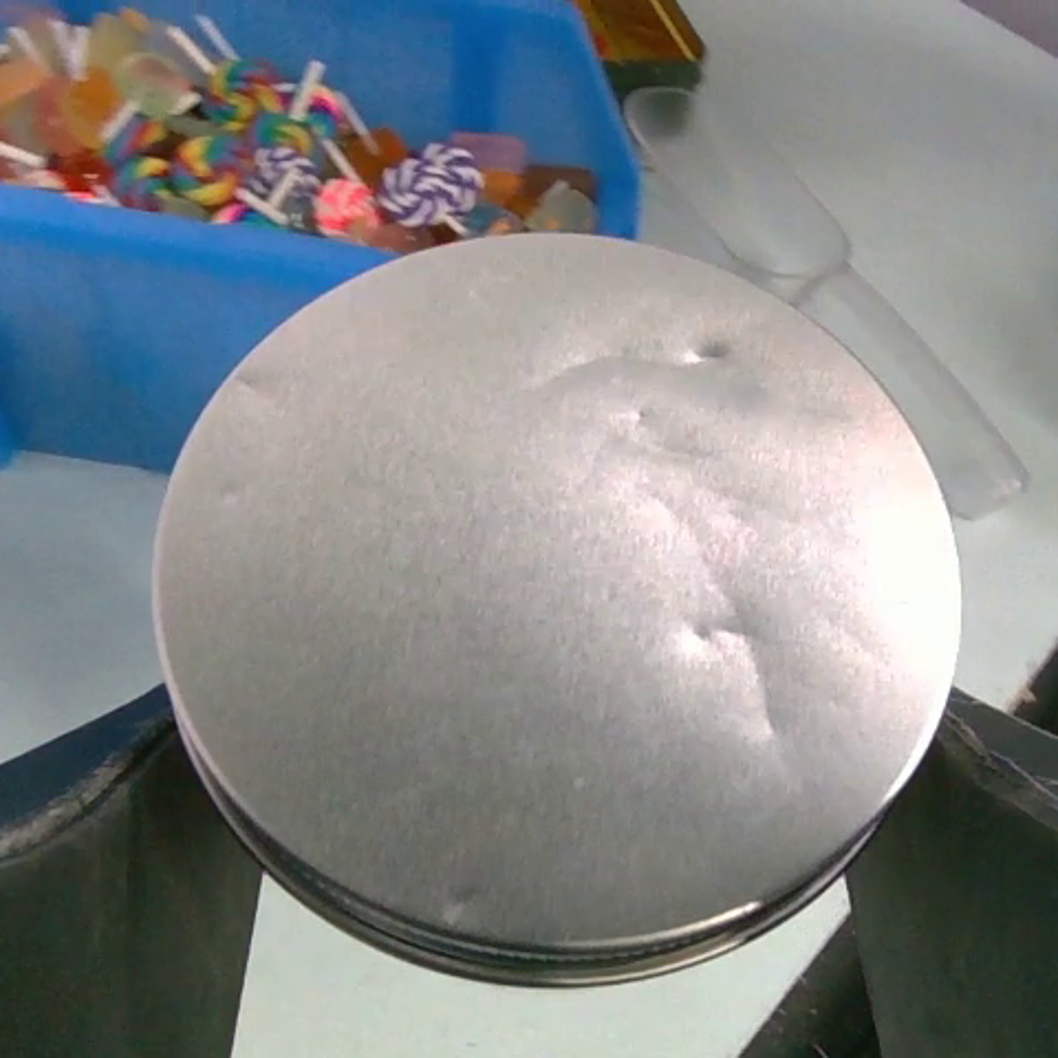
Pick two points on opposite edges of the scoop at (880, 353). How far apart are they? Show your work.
True size ≈ 24.0 cm
Endpoints: (649, 88), (1008, 500)
Apparent size = √((1008 - 649)² + (500 - 88)²) = 546 px
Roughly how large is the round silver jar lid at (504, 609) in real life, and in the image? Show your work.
True size ≈ 7.7 cm
Endpoints: (157, 609), (957, 609)
Apparent size = 957 - 157 = 800 px
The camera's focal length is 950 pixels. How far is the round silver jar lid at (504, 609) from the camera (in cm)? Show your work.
Depth = focal length × true size / apparent size = 950 × 7.7 / 800 = 9.1 cm
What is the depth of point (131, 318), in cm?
25.3
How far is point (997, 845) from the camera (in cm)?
8.9
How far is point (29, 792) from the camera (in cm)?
8.3
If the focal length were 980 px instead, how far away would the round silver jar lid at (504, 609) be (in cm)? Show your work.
Depth = focal length × true size / apparent size = 980 × 7.7 / 800 = 9.4 cm
